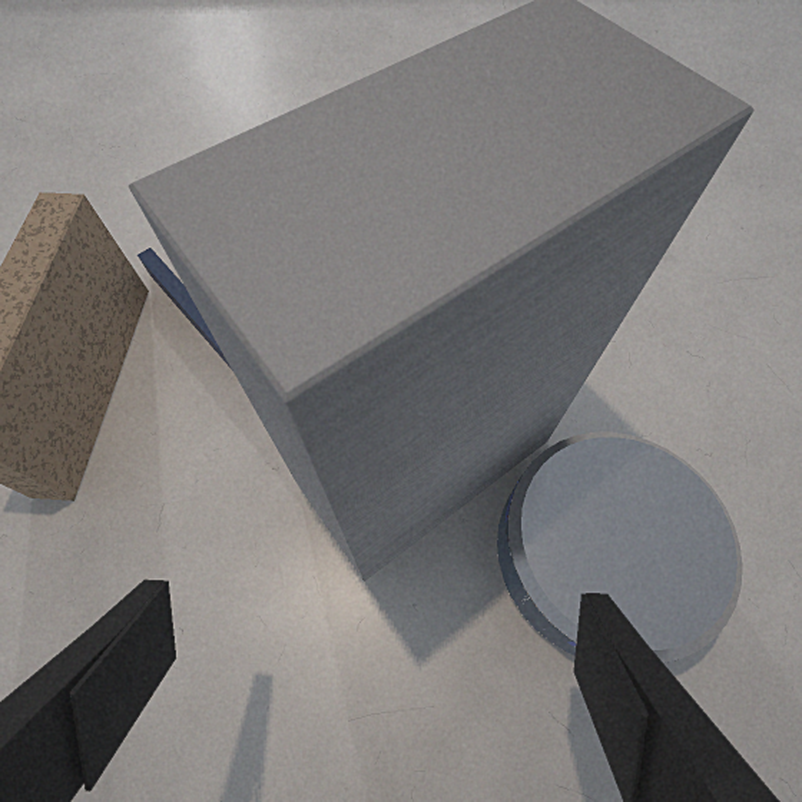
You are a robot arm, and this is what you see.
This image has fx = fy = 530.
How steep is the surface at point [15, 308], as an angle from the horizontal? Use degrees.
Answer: roughly 0°
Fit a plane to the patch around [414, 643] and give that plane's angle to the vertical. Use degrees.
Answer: roughly 90°
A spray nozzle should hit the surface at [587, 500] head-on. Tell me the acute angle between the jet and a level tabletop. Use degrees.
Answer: roughly 90°
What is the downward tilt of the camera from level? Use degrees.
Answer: roughly 63°
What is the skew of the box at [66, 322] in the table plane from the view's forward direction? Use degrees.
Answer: roughly 4°
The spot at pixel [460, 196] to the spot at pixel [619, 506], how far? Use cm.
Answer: roughly 15 centimeters
